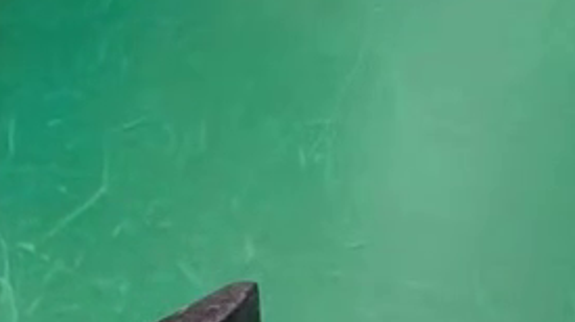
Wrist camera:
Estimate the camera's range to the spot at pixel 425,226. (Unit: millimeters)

257 millimeters

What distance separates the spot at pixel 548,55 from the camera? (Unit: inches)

11.1 inches

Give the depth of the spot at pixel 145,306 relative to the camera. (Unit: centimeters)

27.3 centimeters

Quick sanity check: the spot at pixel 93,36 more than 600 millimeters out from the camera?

no

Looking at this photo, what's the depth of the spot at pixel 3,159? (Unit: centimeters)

32.8 centimeters

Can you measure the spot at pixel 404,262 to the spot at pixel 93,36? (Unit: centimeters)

19.5 centimeters

